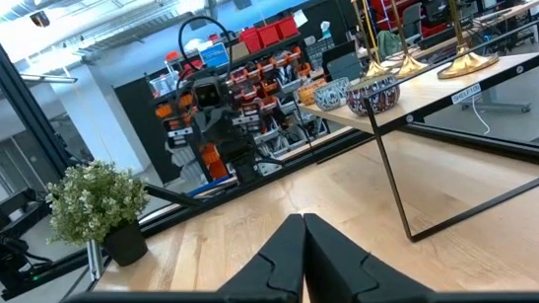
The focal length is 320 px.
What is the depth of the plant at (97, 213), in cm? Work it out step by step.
True size ≈ 15.4 cm
Endpoints: (94, 161), (100, 242)
Size in pixels = √((100 − 94)² + (242 − 161)²) = 81 px
Depth = focal length × true size / size in pixels = 320 × 15.4 / 81 = 60.8 cm
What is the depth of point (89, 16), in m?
4.278
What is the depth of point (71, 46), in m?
4.564
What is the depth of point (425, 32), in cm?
378.9
